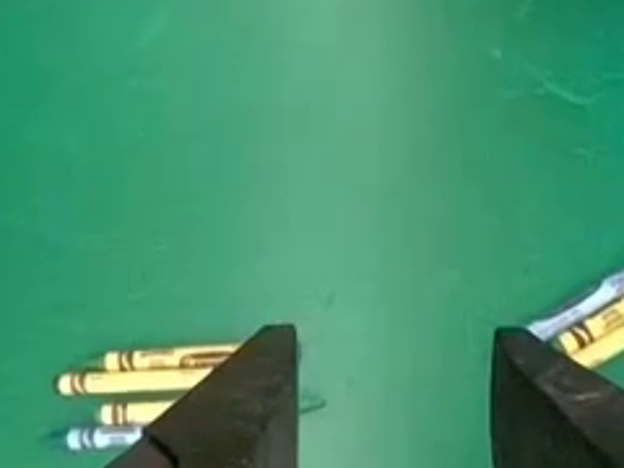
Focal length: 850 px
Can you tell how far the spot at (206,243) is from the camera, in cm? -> 36.1 centimeters
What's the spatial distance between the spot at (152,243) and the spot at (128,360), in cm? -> 5.1 centimeters
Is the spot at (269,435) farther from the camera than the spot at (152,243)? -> No
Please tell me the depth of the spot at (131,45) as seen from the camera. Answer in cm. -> 39.8 centimeters
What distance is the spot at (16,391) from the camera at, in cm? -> 35.7 centimeters
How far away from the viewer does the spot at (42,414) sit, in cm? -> 35.2 centimeters
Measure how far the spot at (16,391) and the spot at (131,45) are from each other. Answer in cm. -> 16.4 centimeters
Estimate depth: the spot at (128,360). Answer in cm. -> 34.7 centimeters
